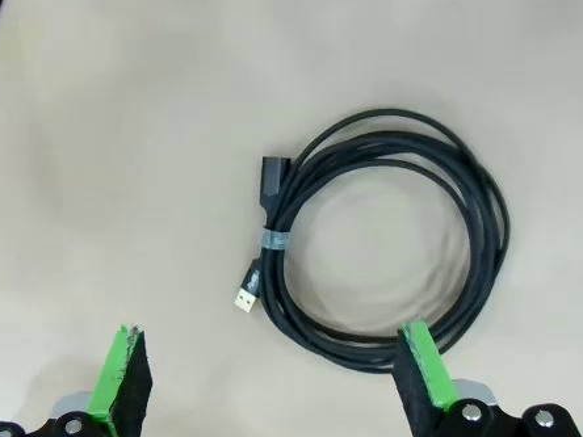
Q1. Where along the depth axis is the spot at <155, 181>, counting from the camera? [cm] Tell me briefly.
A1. Somewhere near 30.4 centimeters.

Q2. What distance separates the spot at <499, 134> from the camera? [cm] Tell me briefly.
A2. Roughly 27.1 centimeters from the viewpoint.

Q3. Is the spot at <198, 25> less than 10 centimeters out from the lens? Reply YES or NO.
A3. NO

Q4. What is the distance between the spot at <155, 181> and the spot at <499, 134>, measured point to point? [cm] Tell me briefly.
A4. About 22.2 centimeters, straight-line.

